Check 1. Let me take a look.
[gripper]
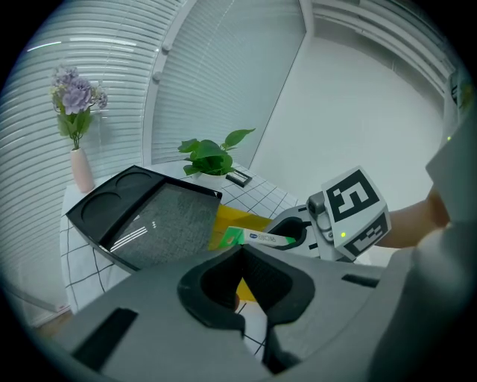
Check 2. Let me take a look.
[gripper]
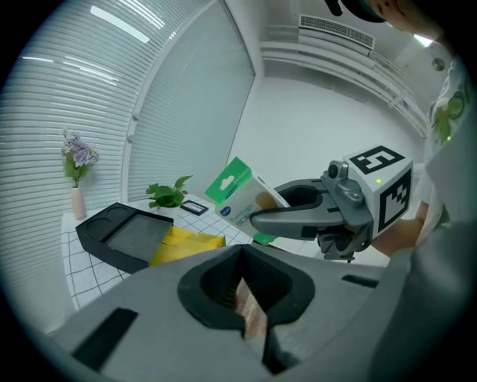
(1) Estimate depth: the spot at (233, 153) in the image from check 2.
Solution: approximately 138.8cm
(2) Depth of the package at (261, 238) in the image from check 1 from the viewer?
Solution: approximately 16.2cm
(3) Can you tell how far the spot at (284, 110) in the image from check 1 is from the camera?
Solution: approximately 96.6cm
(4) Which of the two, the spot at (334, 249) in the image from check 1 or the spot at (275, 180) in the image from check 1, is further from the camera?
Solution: the spot at (275, 180) in the image from check 1
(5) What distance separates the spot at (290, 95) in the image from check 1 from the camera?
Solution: approximately 88.0cm
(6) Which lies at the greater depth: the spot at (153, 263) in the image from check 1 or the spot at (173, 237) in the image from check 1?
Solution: the spot at (173, 237) in the image from check 1
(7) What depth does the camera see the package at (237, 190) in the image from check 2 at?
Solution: approximately 12.3cm
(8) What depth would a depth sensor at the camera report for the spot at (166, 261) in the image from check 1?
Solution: approximately 12.3cm
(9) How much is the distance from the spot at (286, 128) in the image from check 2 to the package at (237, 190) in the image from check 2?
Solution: approximately 140.3cm
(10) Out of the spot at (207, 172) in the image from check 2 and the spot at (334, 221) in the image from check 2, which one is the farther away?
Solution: the spot at (207, 172) in the image from check 2
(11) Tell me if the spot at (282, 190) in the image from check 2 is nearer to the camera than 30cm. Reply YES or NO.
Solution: YES
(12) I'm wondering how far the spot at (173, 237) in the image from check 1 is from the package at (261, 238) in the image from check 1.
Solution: approximately 13.6cm
